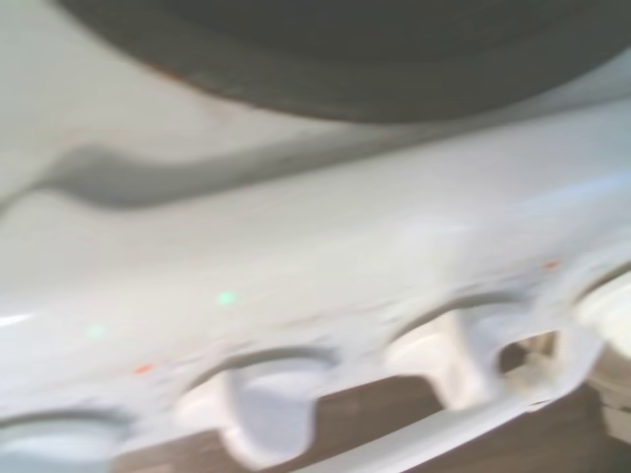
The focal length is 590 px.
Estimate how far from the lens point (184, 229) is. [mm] 140 mm
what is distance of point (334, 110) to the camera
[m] 0.153 m
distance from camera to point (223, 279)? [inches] 5.7 in
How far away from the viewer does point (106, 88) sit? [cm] 15.2 cm
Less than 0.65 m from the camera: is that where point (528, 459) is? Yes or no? no
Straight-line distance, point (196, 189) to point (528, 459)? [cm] 111.4 cm
